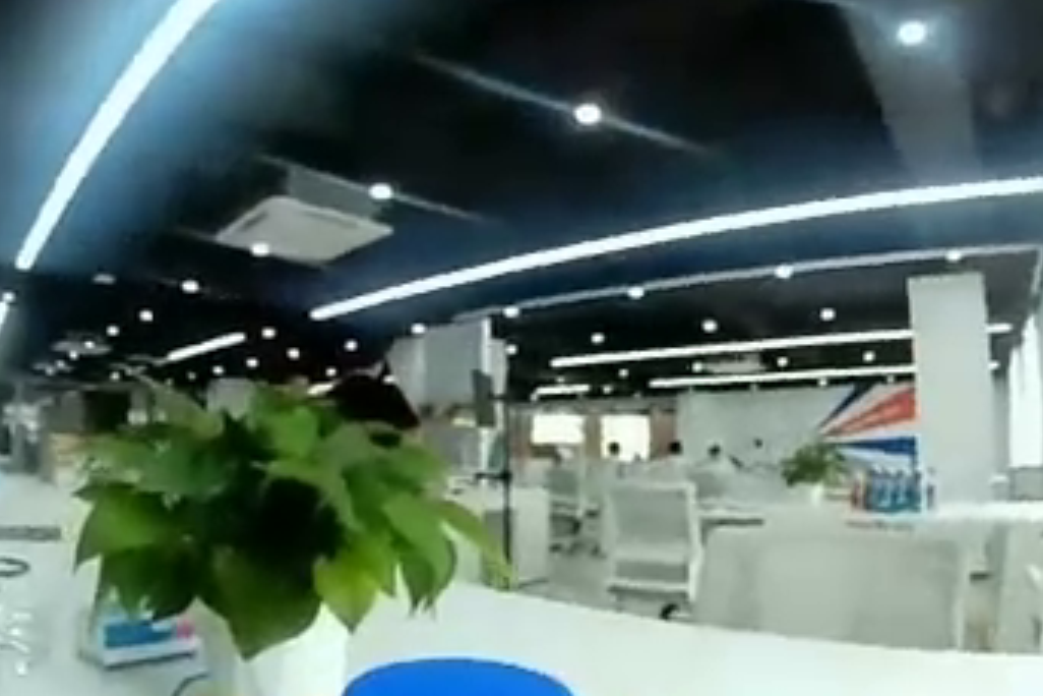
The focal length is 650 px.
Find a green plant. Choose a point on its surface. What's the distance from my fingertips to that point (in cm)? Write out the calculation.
Where the fingertips would meet: pixel (522, 672), depth ≈ 12.8 cm
Green plant: pixel (272, 514), depth ≈ 47.5 cm
Forward = object depth - fingertip depth = 47.5 - 12.8 = 34.7 cm
Right of the fingertips ≈ -16.2 cm
Down from the fingertips ≈ 2.5 cm
Total distance = √(forward² + right² + down²) = √(34.7² + (-16.2)² + 2.5²) = 38.4 cm
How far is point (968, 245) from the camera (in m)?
3.518
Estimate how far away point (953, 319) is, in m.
3.779
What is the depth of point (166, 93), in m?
2.760
